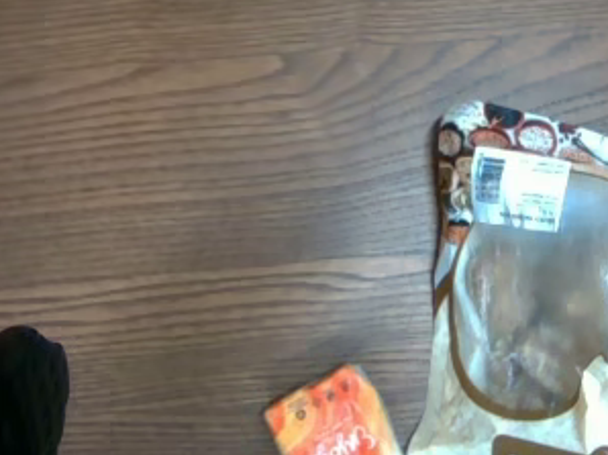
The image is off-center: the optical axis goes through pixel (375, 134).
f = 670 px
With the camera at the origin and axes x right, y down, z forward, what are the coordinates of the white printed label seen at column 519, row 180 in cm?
(7.1, 2.3, 32.5)
